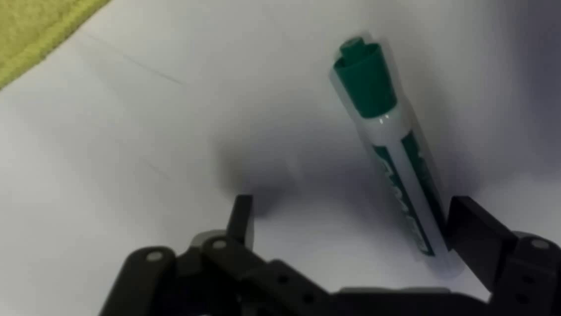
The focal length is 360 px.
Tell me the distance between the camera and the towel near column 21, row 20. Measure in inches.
5.1 inches.
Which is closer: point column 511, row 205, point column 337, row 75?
The nearer one is point column 337, row 75.
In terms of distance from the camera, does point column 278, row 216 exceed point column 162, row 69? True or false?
True
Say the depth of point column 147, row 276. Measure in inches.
I'd estimate 3.9 inches.
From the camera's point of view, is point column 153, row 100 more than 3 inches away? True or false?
True
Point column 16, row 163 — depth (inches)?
The depth is 6.0 inches.
